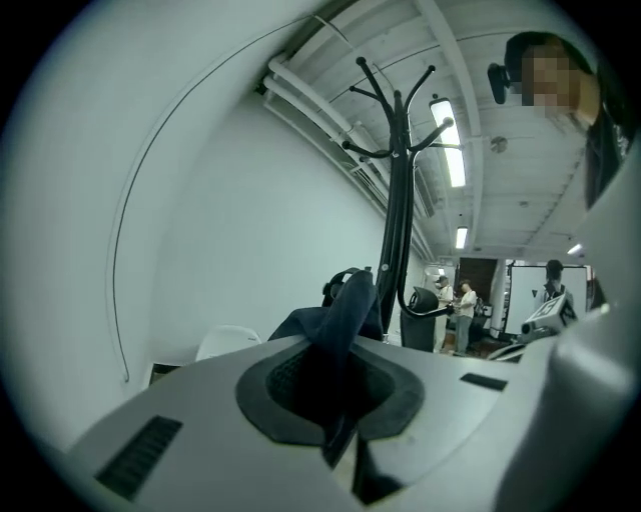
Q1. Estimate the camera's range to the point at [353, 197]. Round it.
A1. 7 ft

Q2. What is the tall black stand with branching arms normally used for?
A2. Hanging coats and hats

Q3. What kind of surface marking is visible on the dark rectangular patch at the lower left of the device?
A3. A grid-like or ribbed pattern

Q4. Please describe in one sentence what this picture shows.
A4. A fisheye view from a gripper shows a dark cloth-like item in front of a black coat rack, with several people in a white-walled room with exposed ceiling pipes.

